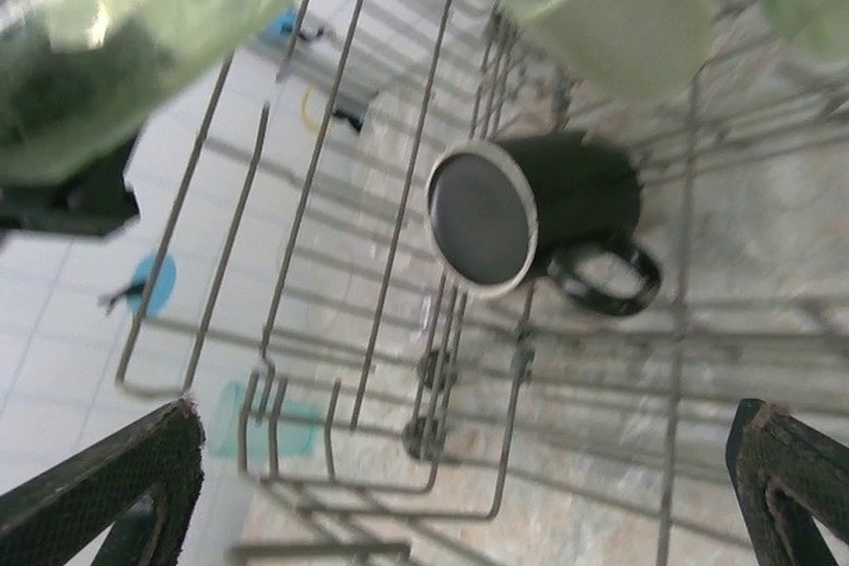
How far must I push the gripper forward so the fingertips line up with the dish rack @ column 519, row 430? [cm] 20.4 centimetres
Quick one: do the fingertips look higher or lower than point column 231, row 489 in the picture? higher
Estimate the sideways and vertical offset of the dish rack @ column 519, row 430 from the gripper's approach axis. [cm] right 4.1 centimetres, then down 20.9 centimetres
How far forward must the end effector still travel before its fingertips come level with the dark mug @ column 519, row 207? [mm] 168 millimetres
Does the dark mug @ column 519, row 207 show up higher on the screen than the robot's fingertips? yes
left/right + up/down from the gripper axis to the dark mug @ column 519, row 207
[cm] right 2.8 centimetres, then down 3.0 centimetres
